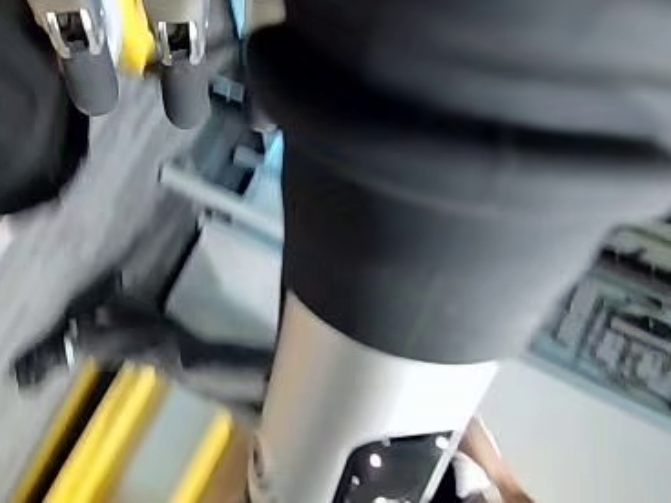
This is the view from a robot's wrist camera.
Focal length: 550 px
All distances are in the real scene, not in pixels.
I'm wondering how far point (299, 381) is from point (485, 179). No need to be exact.
7 centimeters
Work out how far point (299, 381) is from the camera's viewpoint. No need to be exact.
13 centimeters
At what distance from the camera does point (505, 123) appear? No need to be exact.
8 centimeters
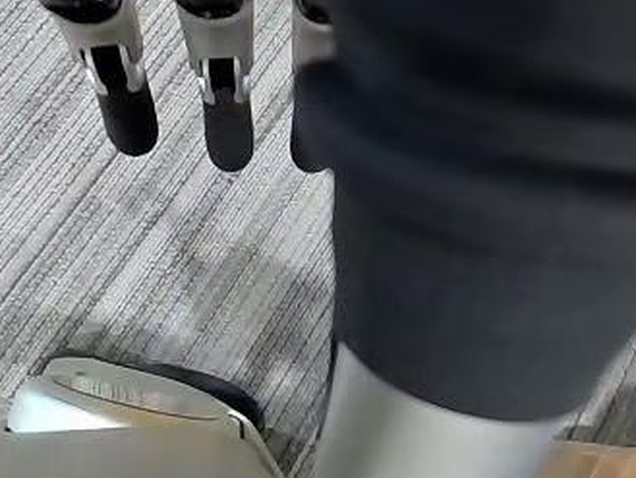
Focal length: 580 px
I'm wondering how far point (383, 235) is from point (488, 457). No need to be exact.
4 centimeters
Work out how far point (116, 275) is from the camera's viewpoint. No need to be exact.
50 centimeters
At what distance from the camera does point (488, 457) appear? No need to be exact.
9 centimeters
